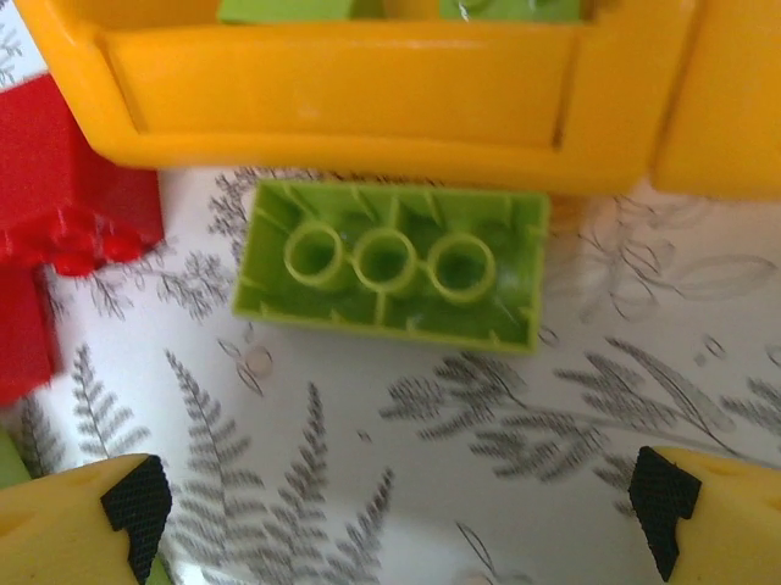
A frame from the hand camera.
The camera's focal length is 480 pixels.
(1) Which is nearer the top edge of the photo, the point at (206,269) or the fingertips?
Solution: the point at (206,269)
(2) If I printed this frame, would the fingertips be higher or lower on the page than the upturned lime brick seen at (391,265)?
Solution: lower
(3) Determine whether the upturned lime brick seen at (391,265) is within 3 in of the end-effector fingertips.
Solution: yes
